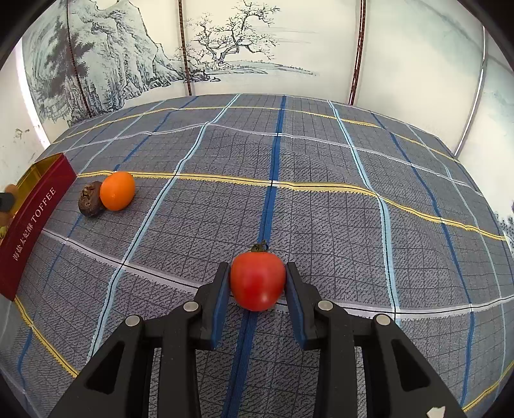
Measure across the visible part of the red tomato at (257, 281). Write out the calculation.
Actual size ≈ 3.3 cm
Opposite edges: (257, 251), (257, 311)
Size in pixels = 311 − 251 = 60 px
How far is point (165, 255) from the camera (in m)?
0.136
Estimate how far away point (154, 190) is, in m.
0.183
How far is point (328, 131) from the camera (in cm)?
26.3
